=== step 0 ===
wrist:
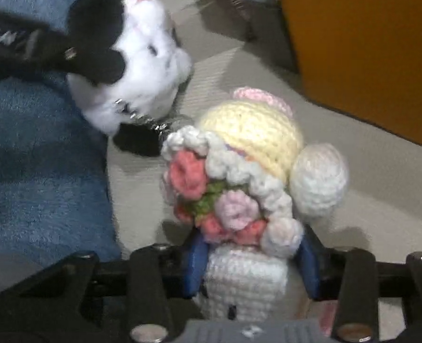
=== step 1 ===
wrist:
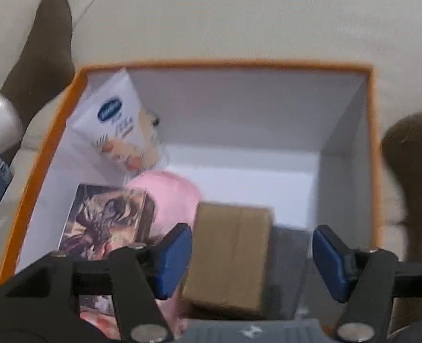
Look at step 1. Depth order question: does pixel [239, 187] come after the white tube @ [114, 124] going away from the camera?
yes
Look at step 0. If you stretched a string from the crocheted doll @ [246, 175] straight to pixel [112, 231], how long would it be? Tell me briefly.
Just about 149 mm.
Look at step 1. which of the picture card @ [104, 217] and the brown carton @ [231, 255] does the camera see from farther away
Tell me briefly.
It would be the picture card.
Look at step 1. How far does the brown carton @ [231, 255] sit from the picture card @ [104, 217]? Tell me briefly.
Somewhere around 93 mm.
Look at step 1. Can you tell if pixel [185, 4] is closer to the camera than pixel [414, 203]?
no
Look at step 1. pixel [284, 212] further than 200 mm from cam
yes
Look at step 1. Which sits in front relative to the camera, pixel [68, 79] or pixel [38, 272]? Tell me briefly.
Pixel [38, 272] is closer.
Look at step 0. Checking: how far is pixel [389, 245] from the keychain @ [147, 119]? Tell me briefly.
approx 158 mm
